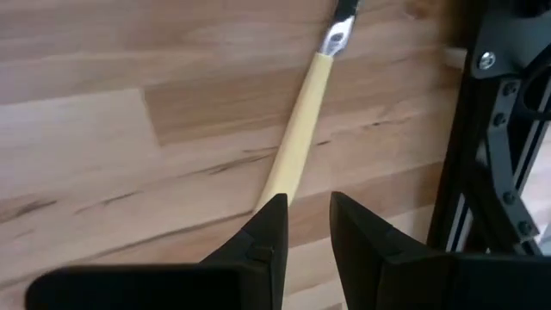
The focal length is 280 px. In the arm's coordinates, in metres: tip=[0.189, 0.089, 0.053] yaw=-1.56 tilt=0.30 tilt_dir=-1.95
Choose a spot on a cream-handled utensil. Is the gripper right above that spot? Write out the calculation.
Cream-handled utensil: pixel (296, 141)
Where the gripper would land: (270, 139)
Offset right in the picture ≈ 0.015 m
Offset up in the picture ≈ 0.000 m
Picture right, in the arm's axes = (cos(yaw), sin(yaw)) = (cos(-1.56), sin(-1.56)) = (0.011, -1.000)
Picture up, in the arm's axes = (-sin(yaw), cos(yaw)) = (1.000, 0.011)
Move = offset right · picture right + offset up · picture up = 0.015 · (0.011, -1.000) + 0.000 · (1.000, 0.011) = (0.000, -0.015) m
New position = tip + move = (0.189, 0.089) + (0.000, -0.015) = (0.189, 0.074) m
Length of the move = √(0.000² + (-0.015)²) = 0.015 m
Lined up (within 0.02 m)? 0.015 < 0.02, so yes
